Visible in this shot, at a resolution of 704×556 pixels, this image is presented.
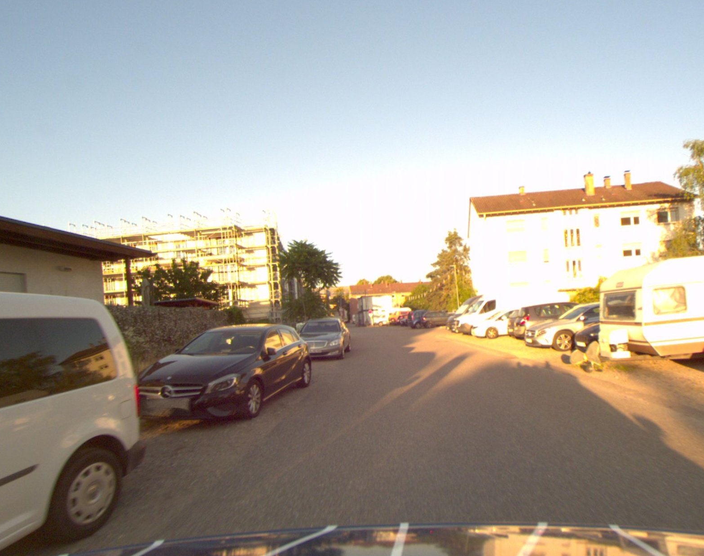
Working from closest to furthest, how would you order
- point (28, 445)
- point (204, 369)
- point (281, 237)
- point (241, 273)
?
point (28, 445)
point (204, 369)
point (241, 273)
point (281, 237)

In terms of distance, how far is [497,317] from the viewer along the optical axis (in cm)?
2029

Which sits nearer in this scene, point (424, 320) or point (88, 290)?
point (88, 290)

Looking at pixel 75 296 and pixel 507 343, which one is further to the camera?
pixel 507 343

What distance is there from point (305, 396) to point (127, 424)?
5.31 m

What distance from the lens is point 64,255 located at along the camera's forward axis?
12.2 m

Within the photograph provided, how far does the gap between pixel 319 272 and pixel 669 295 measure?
20016 millimetres

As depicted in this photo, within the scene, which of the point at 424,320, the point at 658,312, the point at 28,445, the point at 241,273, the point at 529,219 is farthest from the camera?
the point at 241,273

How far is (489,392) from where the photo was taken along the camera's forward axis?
782 cm

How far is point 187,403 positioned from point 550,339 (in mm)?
11067

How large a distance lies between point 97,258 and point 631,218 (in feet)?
135

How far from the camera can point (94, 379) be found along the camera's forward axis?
356 centimetres

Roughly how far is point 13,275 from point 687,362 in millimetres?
15862

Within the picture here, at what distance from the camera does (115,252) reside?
12227 millimetres

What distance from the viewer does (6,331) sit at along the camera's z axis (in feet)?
9.73

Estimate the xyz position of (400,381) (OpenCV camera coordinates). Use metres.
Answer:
(1.26, 2.59, 9.91)

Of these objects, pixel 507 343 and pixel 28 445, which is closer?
pixel 28 445

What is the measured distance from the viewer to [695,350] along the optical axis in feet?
24.4

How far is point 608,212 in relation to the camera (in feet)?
110

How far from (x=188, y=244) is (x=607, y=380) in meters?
50.0

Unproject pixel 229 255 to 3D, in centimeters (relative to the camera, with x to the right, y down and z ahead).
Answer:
(-1294, -223, 4765)

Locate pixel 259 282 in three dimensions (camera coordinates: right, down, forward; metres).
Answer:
(-9.91, 0.72, 47.80)

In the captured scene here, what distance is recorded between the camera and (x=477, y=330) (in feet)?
67.2
